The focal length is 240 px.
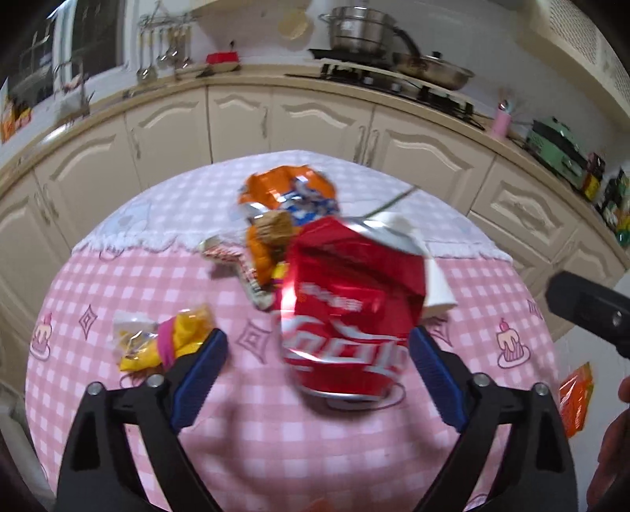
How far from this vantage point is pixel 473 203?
0.655 m

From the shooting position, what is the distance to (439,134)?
1.918 ft

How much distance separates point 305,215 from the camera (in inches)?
7.25

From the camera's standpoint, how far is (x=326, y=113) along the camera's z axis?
0.717 meters

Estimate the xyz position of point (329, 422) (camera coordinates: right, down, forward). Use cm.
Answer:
(0.8, 9.6, 12.4)

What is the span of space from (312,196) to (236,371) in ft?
0.477

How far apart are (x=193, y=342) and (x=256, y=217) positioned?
9.6 centimetres

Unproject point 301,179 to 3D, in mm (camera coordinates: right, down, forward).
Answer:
(-14, -74, 203)

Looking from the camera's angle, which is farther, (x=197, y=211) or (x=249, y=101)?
(x=249, y=101)

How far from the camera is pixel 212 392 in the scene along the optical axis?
0.127m

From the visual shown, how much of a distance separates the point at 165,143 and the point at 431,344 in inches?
46.29

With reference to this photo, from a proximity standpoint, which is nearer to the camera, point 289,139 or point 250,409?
point 250,409

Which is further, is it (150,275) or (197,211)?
(197,211)

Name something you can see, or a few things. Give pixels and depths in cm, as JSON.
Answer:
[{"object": "table", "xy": [118, 276], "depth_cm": 17.1}]

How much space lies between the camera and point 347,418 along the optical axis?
0.127 m

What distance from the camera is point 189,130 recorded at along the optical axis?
902mm

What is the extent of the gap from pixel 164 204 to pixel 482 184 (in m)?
0.807

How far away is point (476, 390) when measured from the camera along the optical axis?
0.061 meters
